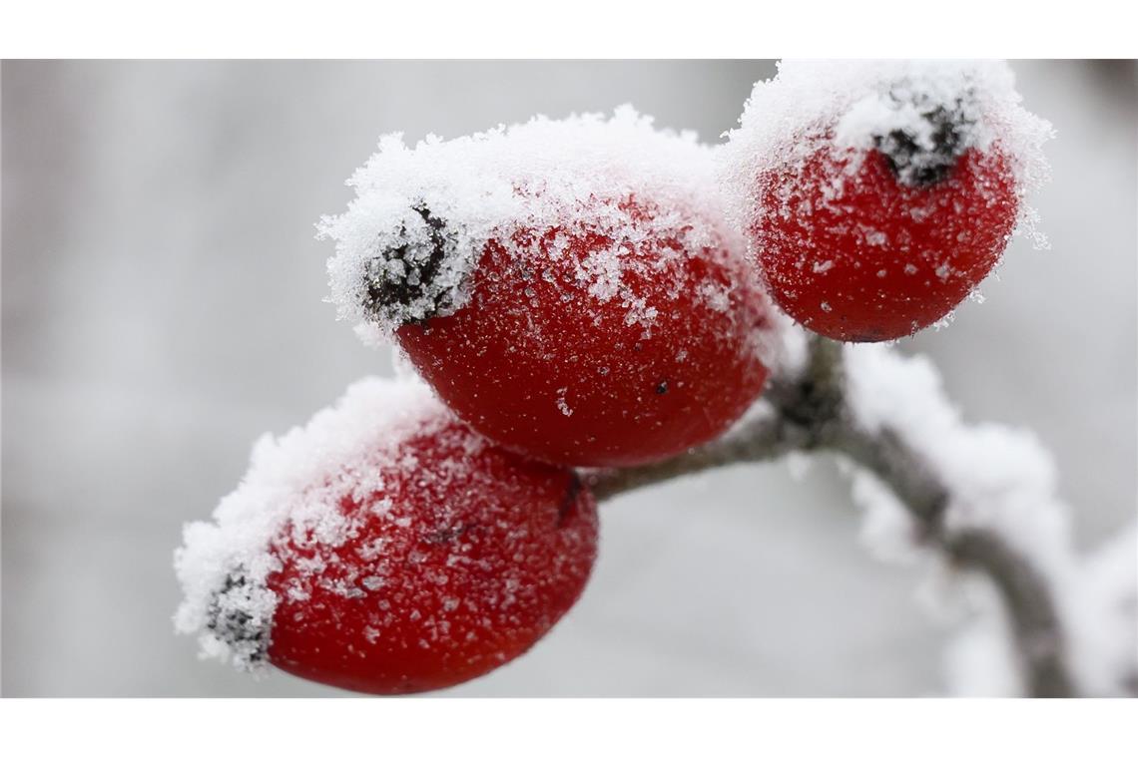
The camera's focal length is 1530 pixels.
Estimate the camera's range to the rosehip cluster seen at (576, 355). (Unit: mm) 56
The rosehip cluster seen at (576, 355) and point (265, 629): distance? (Unit: mm) 17
The snow-covered berry seen at (562, 286) — depth? (Unit: mm) 56
Could you estimate how far point (914, 393) is from the camera? (Unit: mm) 83
